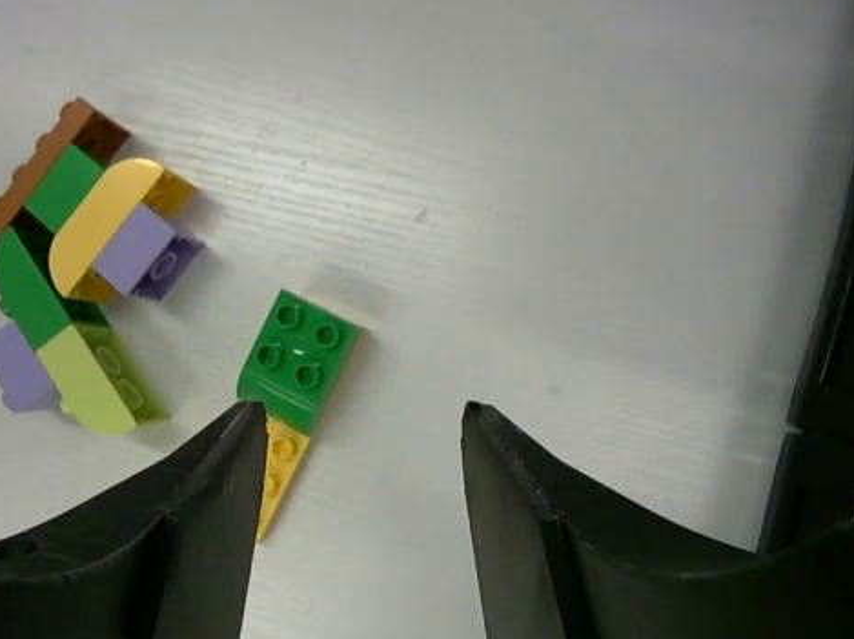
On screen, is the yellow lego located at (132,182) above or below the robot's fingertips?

Above

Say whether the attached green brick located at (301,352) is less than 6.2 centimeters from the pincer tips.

No

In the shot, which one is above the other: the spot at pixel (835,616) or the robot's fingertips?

The robot's fingertips

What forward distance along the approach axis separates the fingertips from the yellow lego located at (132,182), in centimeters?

13.3 centimeters

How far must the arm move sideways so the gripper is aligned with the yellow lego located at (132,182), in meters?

0.088 meters to the left

